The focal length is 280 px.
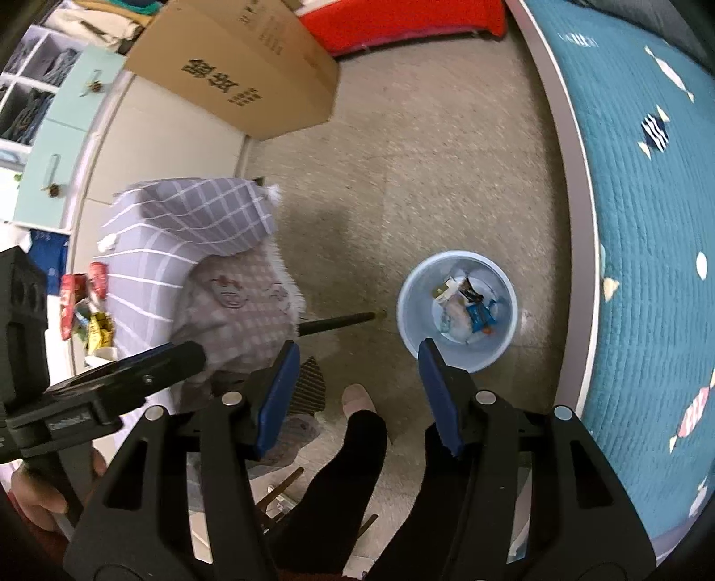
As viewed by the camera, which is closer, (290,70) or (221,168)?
(290,70)

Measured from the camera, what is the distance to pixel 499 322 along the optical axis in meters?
0.654

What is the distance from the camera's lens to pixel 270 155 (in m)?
1.172

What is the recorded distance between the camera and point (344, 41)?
2.857ft

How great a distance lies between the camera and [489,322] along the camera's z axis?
2.256 feet

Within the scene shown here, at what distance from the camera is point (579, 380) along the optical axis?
0.994 feet

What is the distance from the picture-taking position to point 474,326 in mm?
704

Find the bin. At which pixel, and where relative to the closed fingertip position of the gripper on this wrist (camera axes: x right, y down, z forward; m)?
(457, 311), offset (0.272, 0.062, 0.601)

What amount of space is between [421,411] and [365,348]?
27.5cm

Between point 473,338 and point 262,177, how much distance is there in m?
1.095

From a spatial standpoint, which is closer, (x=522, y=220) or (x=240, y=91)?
(x=522, y=220)

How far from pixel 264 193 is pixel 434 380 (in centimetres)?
51.2

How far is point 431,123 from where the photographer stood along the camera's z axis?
844 millimetres

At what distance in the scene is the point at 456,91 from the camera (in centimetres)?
80.8

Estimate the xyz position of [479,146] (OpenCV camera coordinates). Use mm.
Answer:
(392, -422, 769)

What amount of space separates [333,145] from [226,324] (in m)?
0.933

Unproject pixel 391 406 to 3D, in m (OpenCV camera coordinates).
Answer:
(0.103, 0.422, 0.815)

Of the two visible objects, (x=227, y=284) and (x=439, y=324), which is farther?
(x=439, y=324)
